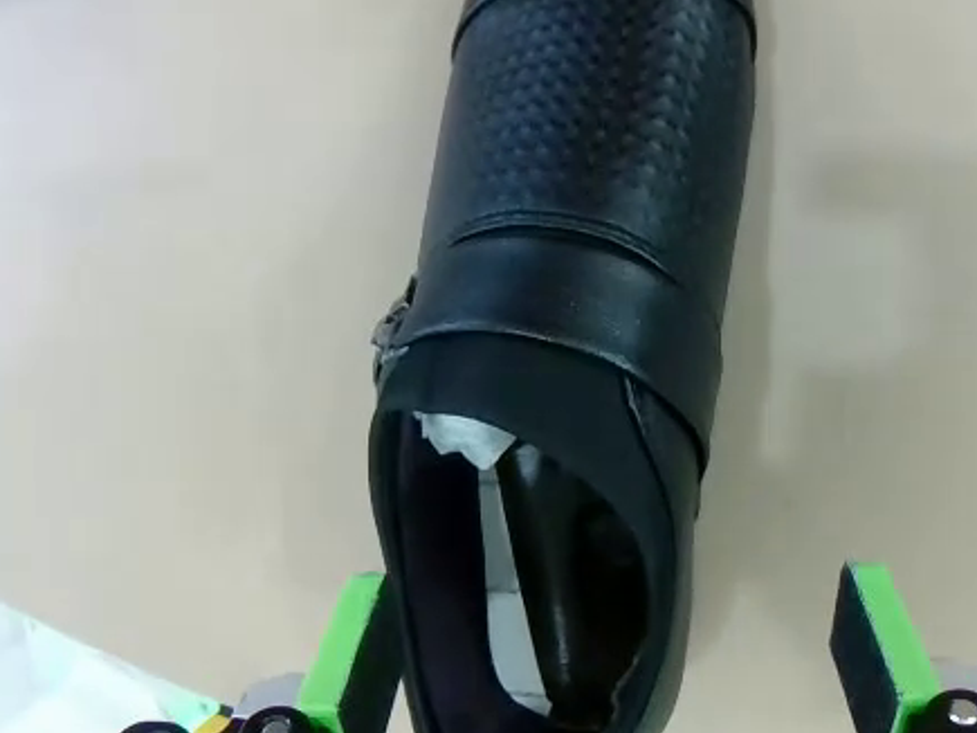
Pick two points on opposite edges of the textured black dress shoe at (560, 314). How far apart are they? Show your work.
True size: about 6.8 cm
Edges: (406, 295), (718, 334)
Size in the image = sqrt((718 - 406)^2 + (334 - 295)^2) = 314 px
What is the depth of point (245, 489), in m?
0.287
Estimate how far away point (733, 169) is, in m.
0.185
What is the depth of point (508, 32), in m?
0.186
